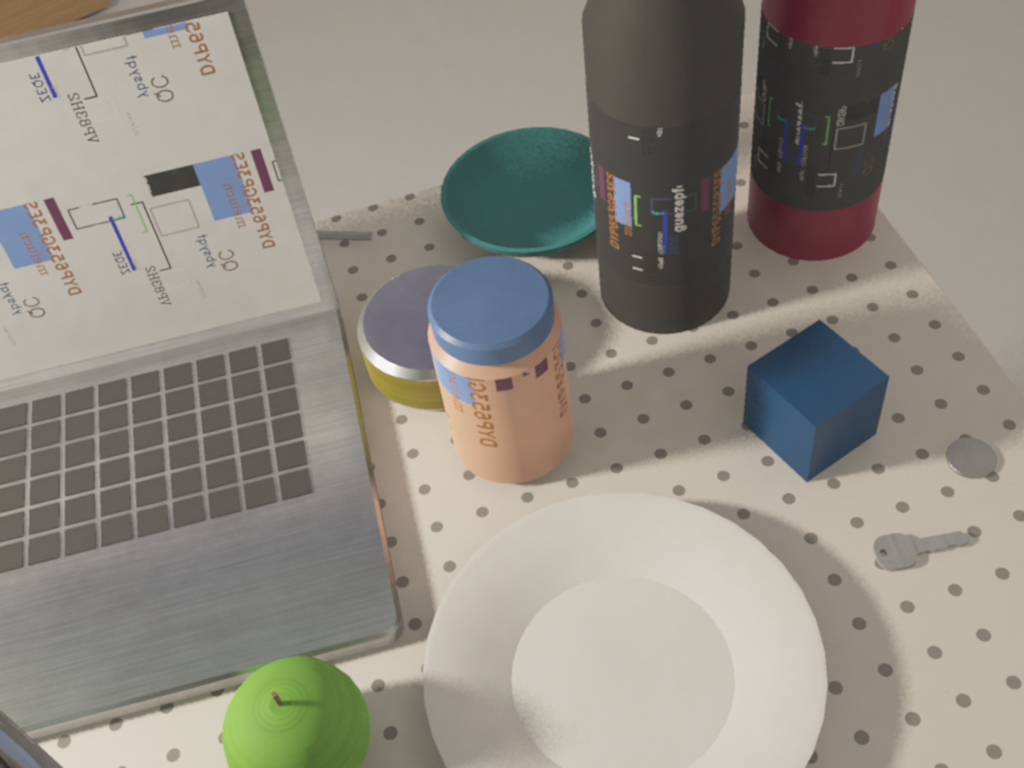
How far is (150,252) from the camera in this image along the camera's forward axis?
2.123 ft

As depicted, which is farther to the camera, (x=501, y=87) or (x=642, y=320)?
(x=501, y=87)

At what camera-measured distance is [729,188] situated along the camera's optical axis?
61.4cm

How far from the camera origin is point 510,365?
1.805 feet

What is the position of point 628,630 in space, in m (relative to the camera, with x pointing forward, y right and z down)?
(0.563, 0.055, 0.117)

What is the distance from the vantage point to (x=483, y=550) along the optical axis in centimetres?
58.2

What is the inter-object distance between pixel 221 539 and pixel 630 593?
0.210 m

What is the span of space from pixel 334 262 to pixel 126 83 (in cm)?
19.3

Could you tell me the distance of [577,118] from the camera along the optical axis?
1.957m

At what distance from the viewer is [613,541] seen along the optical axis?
58.6 centimetres

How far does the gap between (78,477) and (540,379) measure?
0.265 meters

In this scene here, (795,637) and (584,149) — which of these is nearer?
(795,637)

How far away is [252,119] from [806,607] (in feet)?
1.190

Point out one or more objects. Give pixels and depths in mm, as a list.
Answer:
- key (909, 549): 575 mm
- jar (501, 368): 550 mm

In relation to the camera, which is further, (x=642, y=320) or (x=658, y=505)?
(x=642, y=320)

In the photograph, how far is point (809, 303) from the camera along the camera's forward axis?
2.235 ft

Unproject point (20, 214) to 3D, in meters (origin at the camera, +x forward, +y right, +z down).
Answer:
(0.615, -0.254, -0.087)

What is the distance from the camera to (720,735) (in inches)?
20.75
